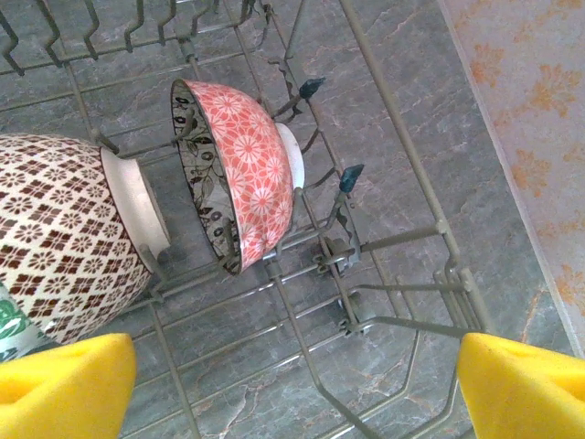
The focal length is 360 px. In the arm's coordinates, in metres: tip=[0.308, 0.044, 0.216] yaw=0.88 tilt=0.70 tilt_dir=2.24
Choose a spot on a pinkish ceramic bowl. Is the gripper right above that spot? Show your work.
Pinkish ceramic bowl: pixel (236, 166)
Where the gripper would land: (251, 315)
Gap right in the image ≈ -0.018 m
Gap up in the image ≈ 0.072 m
Image right, in the arm's axes = (cos(yaw), sin(yaw)) = (cos(0.88), sin(0.88)) = (0.637, 0.771)
Image up, in the arm's axes = (-sin(yaw), cos(yaw)) = (-0.771, 0.637)
Move = gap right · image right + gap up · image up = -0.018 · (0.637, 0.771) + 0.072 · (-0.771, 0.637) = (-0.067, 0.032) m
New position = tip + move = (0.308, 0.044) + (-0.067, 0.032) = (0.241, 0.076) m
Length of the move = √((-0.067)² + 0.032²) = 0.074 m
Lined up (within 0.02 m)? 0.074 ≥ 0.02, so no
